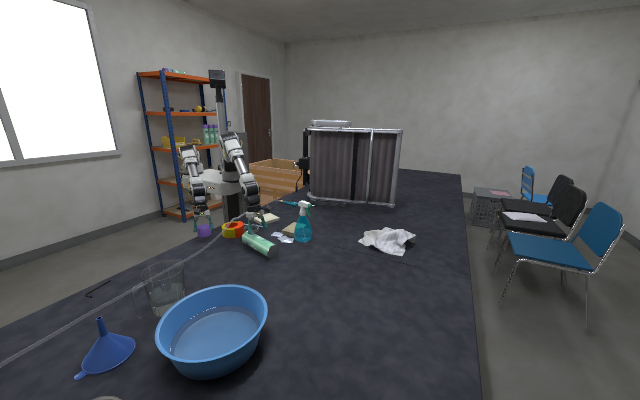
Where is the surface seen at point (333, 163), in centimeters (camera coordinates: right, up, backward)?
(9.1, 24.7, -177.3)

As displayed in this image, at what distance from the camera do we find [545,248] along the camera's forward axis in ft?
6.452

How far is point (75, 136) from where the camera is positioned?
103.71 inches

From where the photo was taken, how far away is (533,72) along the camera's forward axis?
386.1cm

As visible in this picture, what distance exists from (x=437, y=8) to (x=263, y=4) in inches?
91.38

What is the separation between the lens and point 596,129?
12.241ft

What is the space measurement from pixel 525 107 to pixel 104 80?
5554 mm

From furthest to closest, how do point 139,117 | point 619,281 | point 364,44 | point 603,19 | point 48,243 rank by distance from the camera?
1. point 364,44
2. point 603,19
3. point 139,117
4. point 48,243
5. point 619,281

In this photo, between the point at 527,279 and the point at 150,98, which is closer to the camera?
the point at 527,279

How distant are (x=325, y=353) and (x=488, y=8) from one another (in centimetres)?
459.7

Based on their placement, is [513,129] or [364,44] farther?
[364,44]

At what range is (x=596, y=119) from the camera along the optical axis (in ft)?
12.150

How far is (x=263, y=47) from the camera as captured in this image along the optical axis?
4889 mm

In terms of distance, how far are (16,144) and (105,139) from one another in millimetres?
690

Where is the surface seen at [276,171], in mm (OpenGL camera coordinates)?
(-425, 279, -2560)

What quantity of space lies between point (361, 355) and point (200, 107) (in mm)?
3556

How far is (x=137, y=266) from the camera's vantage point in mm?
1114

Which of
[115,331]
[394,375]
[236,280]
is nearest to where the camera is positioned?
[394,375]

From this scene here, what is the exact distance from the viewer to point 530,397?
4.476 feet

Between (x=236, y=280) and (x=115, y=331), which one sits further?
(x=236, y=280)

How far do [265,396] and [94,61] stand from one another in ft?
11.612

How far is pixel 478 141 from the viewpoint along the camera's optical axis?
14.425 feet

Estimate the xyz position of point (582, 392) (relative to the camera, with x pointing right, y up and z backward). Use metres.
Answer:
(1.398, -1.025, -1.395)
